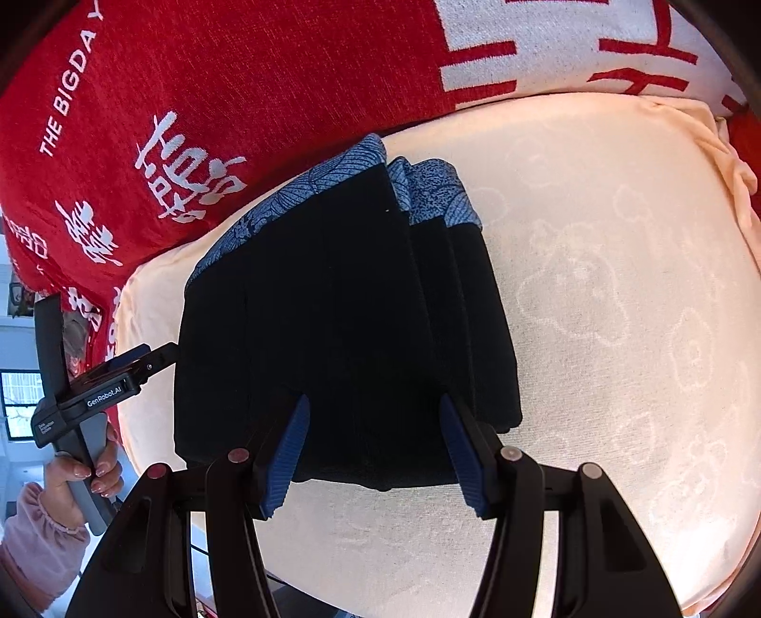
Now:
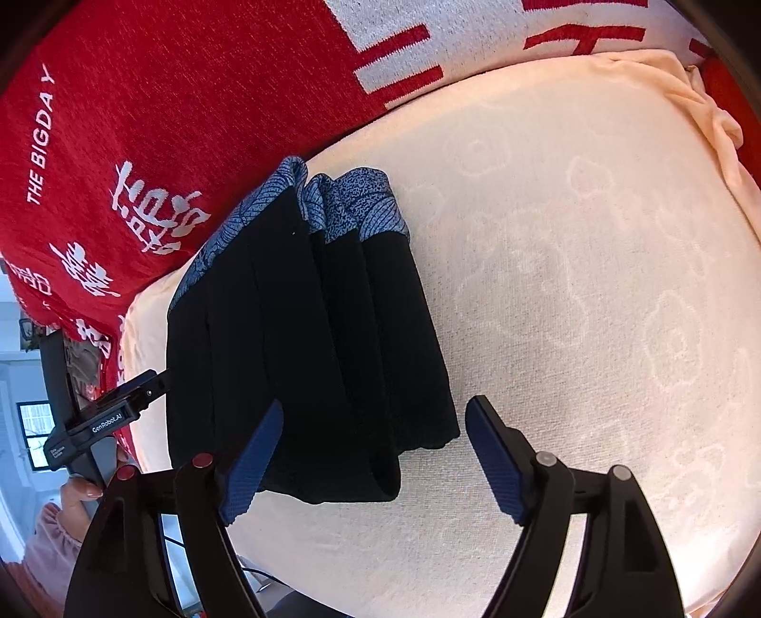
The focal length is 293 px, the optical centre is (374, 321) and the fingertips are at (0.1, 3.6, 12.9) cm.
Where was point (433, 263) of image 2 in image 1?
[497, 260]
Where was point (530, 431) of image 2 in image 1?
[579, 420]
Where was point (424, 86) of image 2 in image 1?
[496, 96]
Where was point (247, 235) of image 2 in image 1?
[317, 203]
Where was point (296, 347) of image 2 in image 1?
[380, 324]
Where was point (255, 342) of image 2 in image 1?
[323, 316]
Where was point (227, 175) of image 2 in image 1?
[281, 143]
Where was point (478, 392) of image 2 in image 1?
[535, 383]
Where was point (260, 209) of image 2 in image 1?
[340, 180]
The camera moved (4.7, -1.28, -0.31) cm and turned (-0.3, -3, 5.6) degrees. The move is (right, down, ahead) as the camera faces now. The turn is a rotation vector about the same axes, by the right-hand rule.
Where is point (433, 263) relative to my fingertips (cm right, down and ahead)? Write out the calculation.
Same point in image 1: (497, 260)
Lens distortion: too large to triangulate
Estimated depth ≈ 16.5 cm
Right of the camera ≈ 3.5 cm
Down from the camera ≈ -3.4 cm
From the fingertips = (right, down, depth) - fingertips = (3.5, -3.4, 16.5) - (0.1, 3.6, 12.9) = (3.4, -7.0, 3.6) cm
Between the fingers? no
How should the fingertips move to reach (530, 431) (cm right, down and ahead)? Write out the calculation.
Same point in image 1: (579, 420)
Lens distortion: too large to triangulate
Estimated depth ≈ 12.7 cm
Right of the camera ≈ 8.0 cm
Down from the camera ≈ 5.7 cm
From the fingertips = (right, down, depth) - fingertips = (8.0, 5.7, 12.7) - (0.1, 3.6, 12.9) = (7.9, 2.1, -0.2) cm
Between the fingers? no
